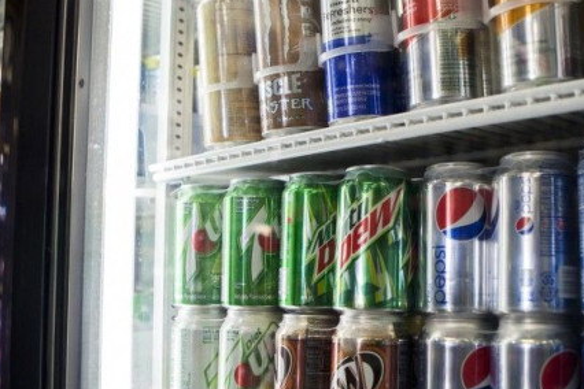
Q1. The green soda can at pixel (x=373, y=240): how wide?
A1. Roughly 2.4 in.

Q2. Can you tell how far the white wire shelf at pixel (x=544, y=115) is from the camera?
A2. Roughly 24.7 in.

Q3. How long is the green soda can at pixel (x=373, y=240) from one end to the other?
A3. Roughly 4.6 in.

